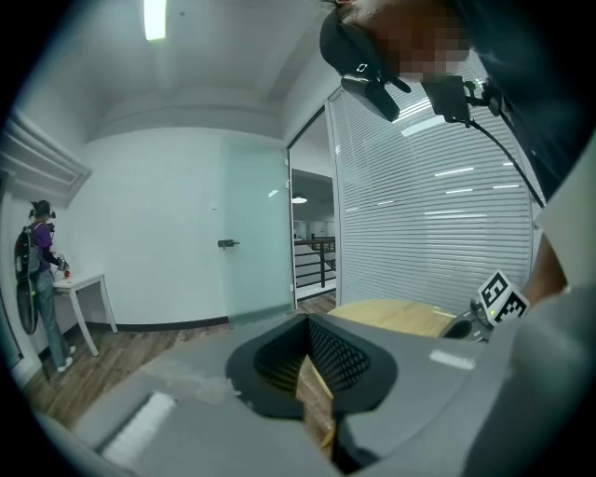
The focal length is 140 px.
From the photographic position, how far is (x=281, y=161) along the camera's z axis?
1.700 m

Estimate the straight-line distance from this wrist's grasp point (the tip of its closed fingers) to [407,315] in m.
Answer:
0.595

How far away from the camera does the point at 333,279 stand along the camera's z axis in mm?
2650

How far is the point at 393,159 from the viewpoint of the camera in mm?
651

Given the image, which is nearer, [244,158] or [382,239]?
[382,239]

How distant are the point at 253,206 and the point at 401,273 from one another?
1.532m

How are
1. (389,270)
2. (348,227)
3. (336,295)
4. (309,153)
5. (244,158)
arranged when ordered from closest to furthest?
(389,270), (348,227), (336,295), (244,158), (309,153)

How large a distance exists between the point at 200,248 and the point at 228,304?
0.701 metres

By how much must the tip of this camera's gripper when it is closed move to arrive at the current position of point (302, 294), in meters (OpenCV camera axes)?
(0.007, 0.782, 1.958)

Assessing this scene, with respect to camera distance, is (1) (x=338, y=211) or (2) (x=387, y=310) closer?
(2) (x=387, y=310)

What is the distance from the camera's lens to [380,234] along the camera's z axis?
773 mm

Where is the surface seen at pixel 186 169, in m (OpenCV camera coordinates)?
(-1.260, -0.785, 1.201)

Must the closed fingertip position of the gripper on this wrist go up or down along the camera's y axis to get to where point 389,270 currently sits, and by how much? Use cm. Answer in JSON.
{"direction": "down", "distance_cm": 12.3}

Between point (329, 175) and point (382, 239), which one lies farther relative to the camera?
point (329, 175)

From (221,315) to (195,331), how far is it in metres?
0.371

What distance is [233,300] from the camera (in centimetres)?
145.8

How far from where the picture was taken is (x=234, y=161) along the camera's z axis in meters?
1.437

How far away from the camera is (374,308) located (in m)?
0.537

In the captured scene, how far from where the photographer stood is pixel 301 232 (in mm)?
2263

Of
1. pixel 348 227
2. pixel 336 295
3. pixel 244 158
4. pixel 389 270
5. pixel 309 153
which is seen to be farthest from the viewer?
pixel 309 153

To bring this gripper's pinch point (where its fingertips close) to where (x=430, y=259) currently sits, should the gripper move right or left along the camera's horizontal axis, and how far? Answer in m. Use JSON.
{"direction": "right", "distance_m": 0.621}

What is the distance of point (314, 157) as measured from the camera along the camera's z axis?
6.957 feet

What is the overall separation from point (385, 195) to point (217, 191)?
1.575 metres

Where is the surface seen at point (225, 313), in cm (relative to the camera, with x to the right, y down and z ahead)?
(-88.5, 86.1, 143.1)

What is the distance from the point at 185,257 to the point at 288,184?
1.478 meters

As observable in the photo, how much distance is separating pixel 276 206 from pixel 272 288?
3.345 feet

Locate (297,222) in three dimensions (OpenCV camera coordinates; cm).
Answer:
(-5.8, -28.9, 222.7)
